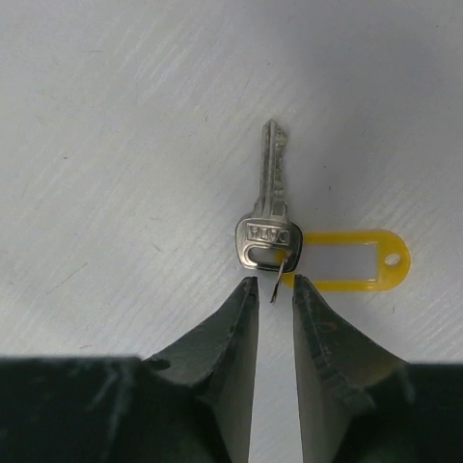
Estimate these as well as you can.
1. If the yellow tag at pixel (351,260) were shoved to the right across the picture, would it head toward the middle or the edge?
the edge
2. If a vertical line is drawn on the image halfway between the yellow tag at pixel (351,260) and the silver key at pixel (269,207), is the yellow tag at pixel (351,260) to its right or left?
right
